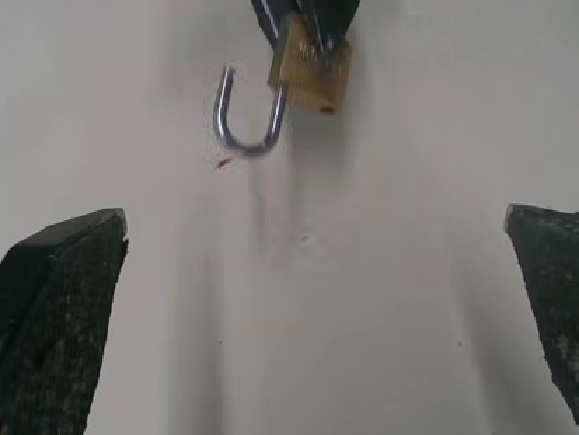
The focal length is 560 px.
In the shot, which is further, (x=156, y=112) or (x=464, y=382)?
(x=156, y=112)

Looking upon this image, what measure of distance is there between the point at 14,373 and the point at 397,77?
0.168 m

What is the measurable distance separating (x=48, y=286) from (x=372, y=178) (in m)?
0.129

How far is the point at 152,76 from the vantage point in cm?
24.1

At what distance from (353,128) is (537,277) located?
0.111 metres

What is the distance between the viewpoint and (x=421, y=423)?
0.143 m

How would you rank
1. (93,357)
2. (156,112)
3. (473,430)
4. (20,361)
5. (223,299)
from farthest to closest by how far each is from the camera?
(156,112) → (223,299) → (473,430) → (93,357) → (20,361)

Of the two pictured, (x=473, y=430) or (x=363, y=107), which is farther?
(x=363, y=107)

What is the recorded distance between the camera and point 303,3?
151 mm

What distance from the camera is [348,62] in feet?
0.536

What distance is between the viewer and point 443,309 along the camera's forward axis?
6.10 inches

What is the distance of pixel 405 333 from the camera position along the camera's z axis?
0.509ft

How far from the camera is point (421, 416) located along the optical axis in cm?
14.4

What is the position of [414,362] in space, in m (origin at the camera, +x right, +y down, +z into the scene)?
(0.033, 0.038, 0.151)

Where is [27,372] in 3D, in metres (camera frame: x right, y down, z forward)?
(-0.030, 0.018, 0.064)

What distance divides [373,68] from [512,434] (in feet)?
0.424

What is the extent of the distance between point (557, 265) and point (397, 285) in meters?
0.078

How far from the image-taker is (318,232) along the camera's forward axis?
179 mm

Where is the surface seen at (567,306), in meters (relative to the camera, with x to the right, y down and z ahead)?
(0.041, 0.013, 0.085)

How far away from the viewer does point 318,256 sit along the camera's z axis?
0.175 meters

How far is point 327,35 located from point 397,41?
0.219ft

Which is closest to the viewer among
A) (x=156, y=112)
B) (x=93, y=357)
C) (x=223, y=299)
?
(x=93, y=357)

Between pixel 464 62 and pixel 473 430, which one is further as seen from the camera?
pixel 464 62
